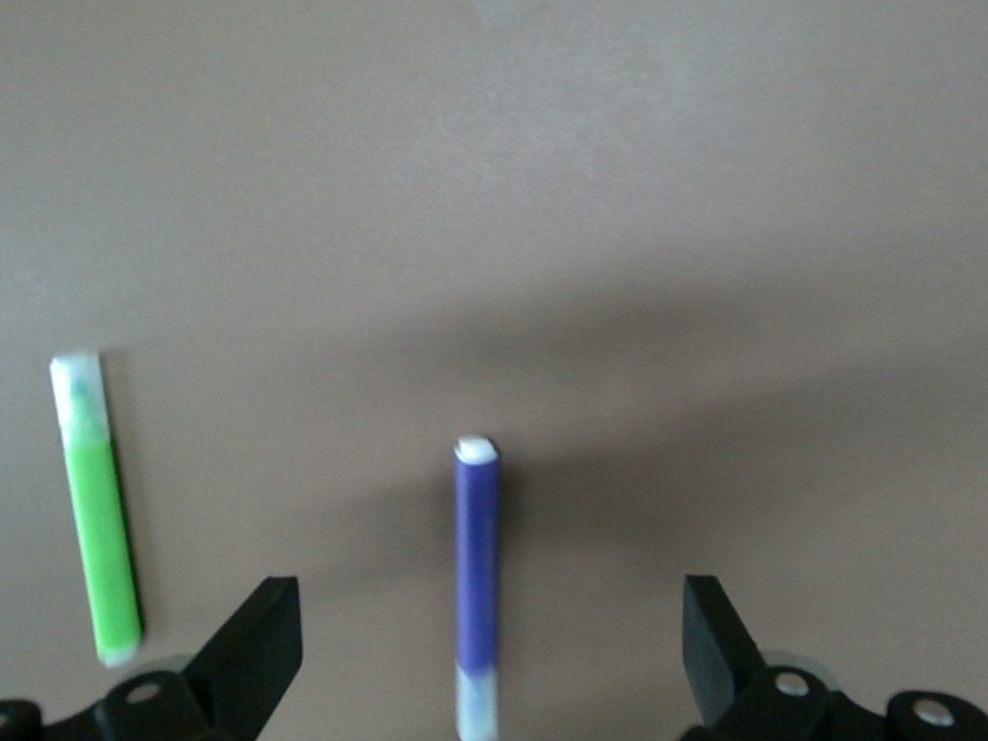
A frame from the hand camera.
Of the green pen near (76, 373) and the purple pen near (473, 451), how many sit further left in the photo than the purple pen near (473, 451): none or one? one
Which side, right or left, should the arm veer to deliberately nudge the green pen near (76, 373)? left
